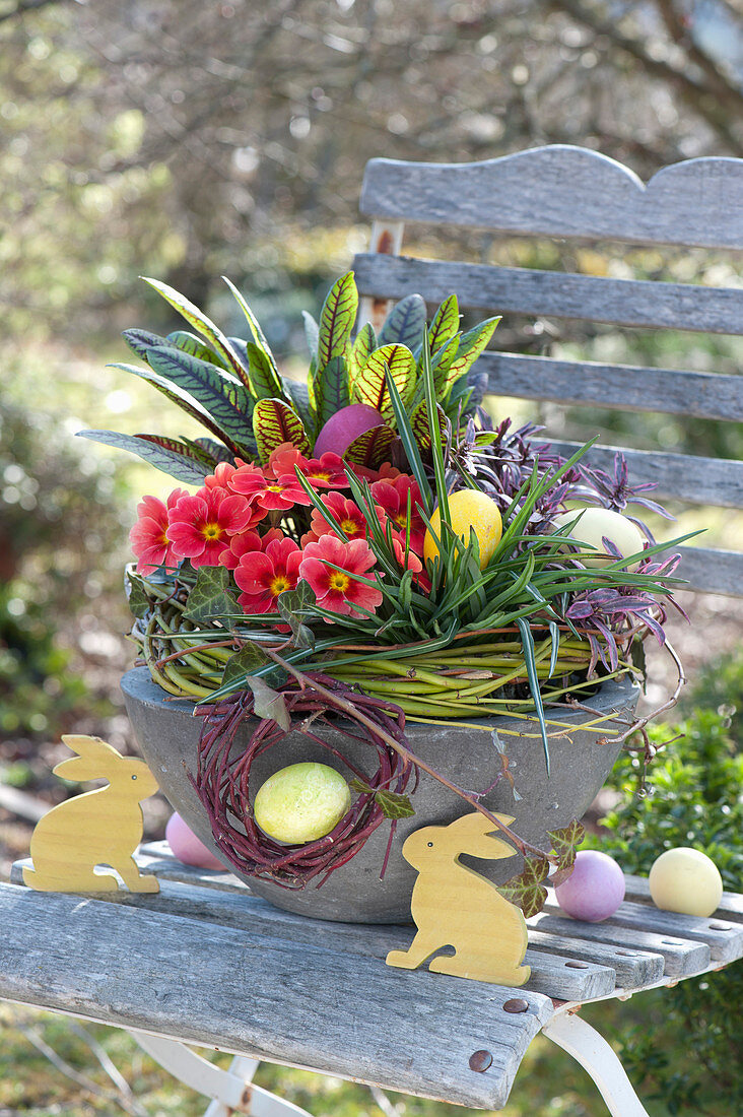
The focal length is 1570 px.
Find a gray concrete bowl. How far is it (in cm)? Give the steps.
Pixel: (430, 796)
Edges: (162, 788), (605, 779)
Apparent size = √((605 - 162)² + (788 - 779)²) = 443 px
Actual size ≈ 25.9 cm
Distance from the camera = focal length · actual size / apparent size = 1570 · 25.9 / 443 = 91.8 cm
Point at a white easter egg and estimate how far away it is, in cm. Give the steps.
Pixel: (600, 531)
Edges: (554, 517), (642, 548)
Apparent size = √((642 - 554)² + (548 - 517)²) = 93 px
Actual size ≈ 5.8 cm
Distance from the camera = focal length · actual size / apparent size = 1570 · 5.8 / 93 = 97.9 cm
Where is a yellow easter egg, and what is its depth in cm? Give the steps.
Pixel: (300, 802)
Edges: (255, 819), (347, 785)
Apparent size = √((347 - 255)² + (819 - 785)²) = 98 px
Actual size ≈ 5.4 cm
Distance from the camera = focal length · actual size / apparent size = 1570 · 5.4 / 98 = 86.5 cm
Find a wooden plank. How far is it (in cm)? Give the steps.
Pixel: (344, 936)
Edges: (13, 869), (612, 985)
Apparent size = √((612 - 13)² + (985 - 869)²) = 610 px
Actual size ≈ 37.0 cm
Distance from the camera = focal length · actual size / apparent size = 1570 · 37.0 / 610 = 95.2 cm
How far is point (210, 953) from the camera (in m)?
0.909
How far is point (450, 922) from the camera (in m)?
0.887
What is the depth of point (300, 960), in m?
0.903
